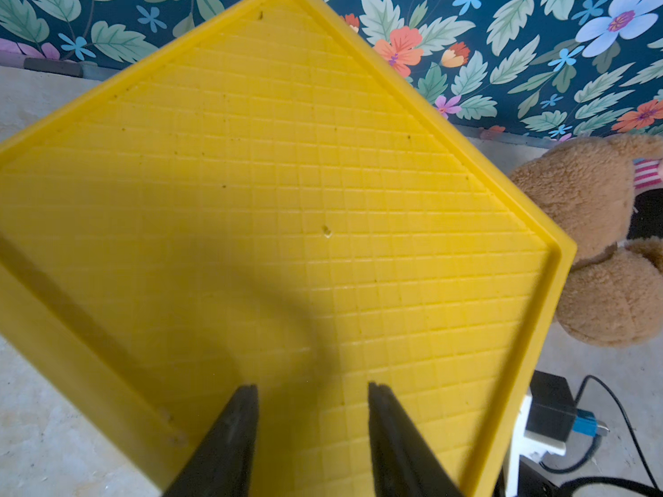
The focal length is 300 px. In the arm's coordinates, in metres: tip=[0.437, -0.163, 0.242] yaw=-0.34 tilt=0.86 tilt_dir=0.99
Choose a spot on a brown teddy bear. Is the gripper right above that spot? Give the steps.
Brown teddy bear: at (623, 278)
Where the gripper would land: (312, 397)
Error right in the picture: about 0.392 m
Error up in the picture: about 0.086 m
Picture right, in the arm's axes = (cos(yaw), sin(yaw)) = (cos(-0.34), sin(-0.34)) = (0.943, -0.333)
Picture up, in the arm's axes = (-sin(yaw), cos(yaw)) = (0.333, 0.943)
Move = error right * picture right + error up * picture up = 0.392 * (0.943, -0.333) + 0.086 * (0.333, 0.943) = (0.398, -0.049) m
Goal = tip + move = (0.437, -0.163) + (0.398, -0.049) = (0.835, -0.212) m
Distance to move = sqrt(0.398^2 + (-0.049)^2) = 0.401 m
Lined up (within 0.02 m)? 0.401 >= 0.02, so no
